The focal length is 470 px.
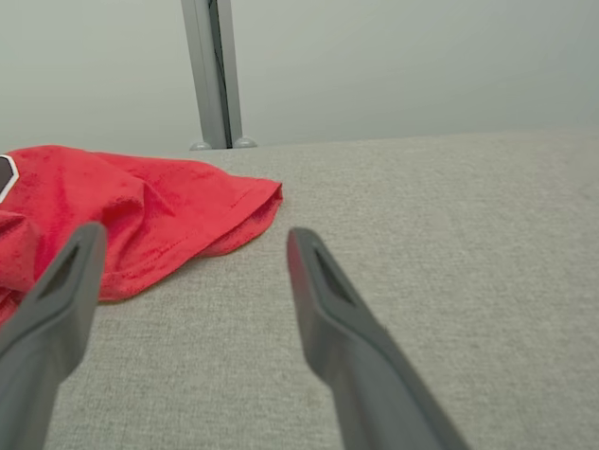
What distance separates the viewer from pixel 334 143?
1.433 feet

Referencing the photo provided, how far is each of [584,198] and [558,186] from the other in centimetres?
2.0

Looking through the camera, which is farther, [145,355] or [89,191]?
[89,191]

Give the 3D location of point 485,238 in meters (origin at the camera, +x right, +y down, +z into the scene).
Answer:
(0.104, 0.007, 0.291)

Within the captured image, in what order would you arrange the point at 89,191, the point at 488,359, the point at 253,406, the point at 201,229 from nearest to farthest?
1. the point at 253,406
2. the point at 488,359
3. the point at 89,191
4. the point at 201,229

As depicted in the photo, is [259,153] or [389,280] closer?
[389,280]

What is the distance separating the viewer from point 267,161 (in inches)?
15.69

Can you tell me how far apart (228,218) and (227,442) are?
134 mm

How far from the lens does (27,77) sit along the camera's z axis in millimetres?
642

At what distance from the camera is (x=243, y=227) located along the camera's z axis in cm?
28.4

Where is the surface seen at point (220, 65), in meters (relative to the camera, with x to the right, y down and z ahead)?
(-0.117, -0.237, 0.674)

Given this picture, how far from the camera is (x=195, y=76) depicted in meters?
0.661

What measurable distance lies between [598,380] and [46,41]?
2.345 feet

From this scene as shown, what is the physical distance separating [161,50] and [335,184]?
0.422 m

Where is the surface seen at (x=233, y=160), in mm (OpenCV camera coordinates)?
(-58, -57, 405)

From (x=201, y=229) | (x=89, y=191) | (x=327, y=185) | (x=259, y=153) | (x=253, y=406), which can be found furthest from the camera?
(x=259, y=153)

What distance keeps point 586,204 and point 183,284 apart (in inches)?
9.90

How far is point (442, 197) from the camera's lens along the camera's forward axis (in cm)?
33.1

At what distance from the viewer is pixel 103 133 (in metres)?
0.700

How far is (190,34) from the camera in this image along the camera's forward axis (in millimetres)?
626

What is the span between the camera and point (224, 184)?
30.0 centimetres

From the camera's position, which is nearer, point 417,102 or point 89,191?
point 89,191

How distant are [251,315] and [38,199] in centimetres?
13.6
